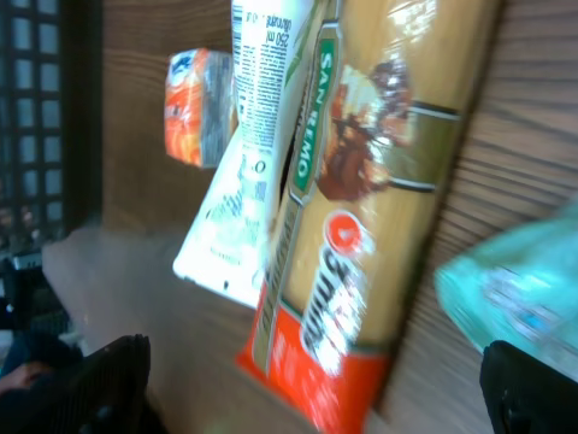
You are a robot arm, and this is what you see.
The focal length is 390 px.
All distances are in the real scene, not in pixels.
**Question:** Next, the distance between point 206,132 and point 535,269.
**Answer:** 0.204 m

**Question:** From where this photo was taken, how far away is point 512,132?
**Answer:** 0.143 m

**Question:** Point 535,269 — depth?
**Answer:** 0.119 m

**Question:** How far is point 18,289 from me, looking through this camera?
**Answer:** 3.573 m

